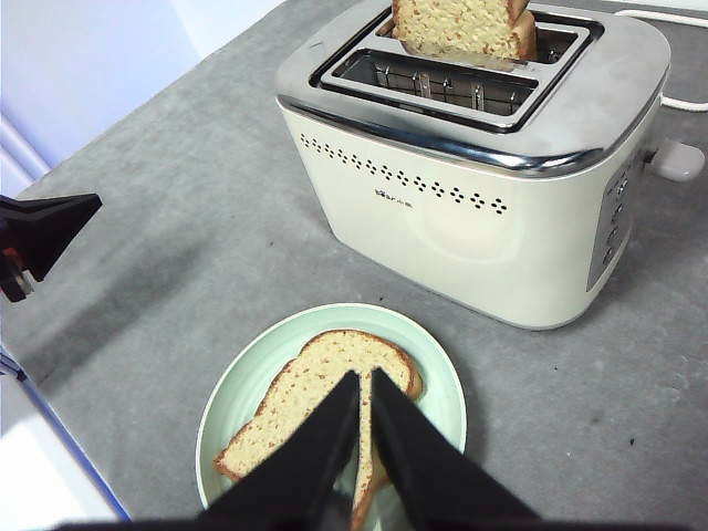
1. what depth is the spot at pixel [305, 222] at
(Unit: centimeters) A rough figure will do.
Approx. 54 centimeters
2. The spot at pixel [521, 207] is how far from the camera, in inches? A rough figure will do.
Approx. 11 inches
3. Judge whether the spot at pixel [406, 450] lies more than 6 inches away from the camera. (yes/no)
No
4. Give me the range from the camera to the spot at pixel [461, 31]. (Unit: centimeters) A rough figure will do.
Approx. 34 centimeters
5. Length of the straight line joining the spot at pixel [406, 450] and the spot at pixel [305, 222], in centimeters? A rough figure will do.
Approx. 46 centimeters
